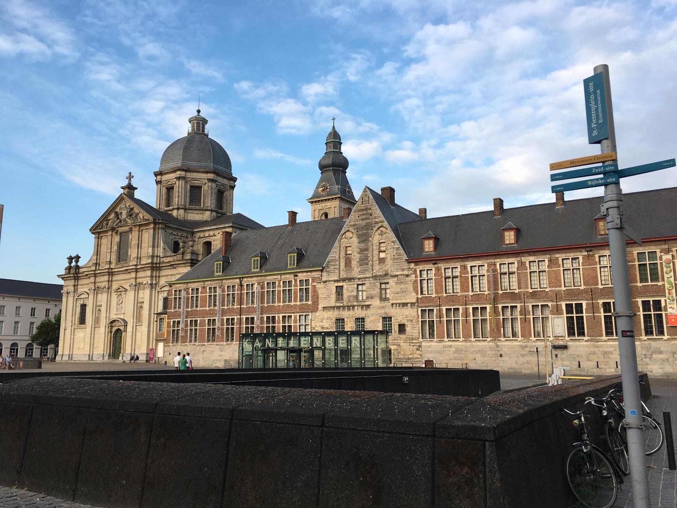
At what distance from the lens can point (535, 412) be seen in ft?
18.7

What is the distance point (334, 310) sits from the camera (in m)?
49.5

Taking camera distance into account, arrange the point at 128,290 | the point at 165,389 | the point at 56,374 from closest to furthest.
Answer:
the point at 165,389 → the point at 56,374 → the point at 128,290

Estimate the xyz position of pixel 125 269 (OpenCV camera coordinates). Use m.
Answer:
(-27.64, 2.00, 73.31)

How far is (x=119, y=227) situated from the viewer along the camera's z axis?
76.5 metres

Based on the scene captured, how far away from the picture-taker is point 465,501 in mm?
4547

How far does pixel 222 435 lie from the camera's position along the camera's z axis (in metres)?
5.89

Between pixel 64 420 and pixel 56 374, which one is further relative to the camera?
pixel 56 374

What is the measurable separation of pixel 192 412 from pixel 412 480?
8.36ft

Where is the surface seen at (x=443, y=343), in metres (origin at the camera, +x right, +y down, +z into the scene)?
(8.13, 6.92, 43.69)

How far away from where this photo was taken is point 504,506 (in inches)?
174

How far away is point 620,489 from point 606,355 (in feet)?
110

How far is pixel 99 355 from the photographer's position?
73875mm

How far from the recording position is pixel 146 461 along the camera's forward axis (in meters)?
6.23

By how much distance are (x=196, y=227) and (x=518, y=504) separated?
77512mm

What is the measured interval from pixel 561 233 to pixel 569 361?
357 inches

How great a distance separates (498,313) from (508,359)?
3.38 meters

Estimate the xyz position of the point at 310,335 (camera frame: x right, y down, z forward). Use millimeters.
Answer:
(-2023, 5826, 40625)

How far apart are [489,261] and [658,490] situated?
116 ft

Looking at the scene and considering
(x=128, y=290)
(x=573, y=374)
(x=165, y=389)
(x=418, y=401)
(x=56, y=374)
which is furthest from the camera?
(x=128, y=290)

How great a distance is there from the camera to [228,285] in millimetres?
56469

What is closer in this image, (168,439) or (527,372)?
(168,439)
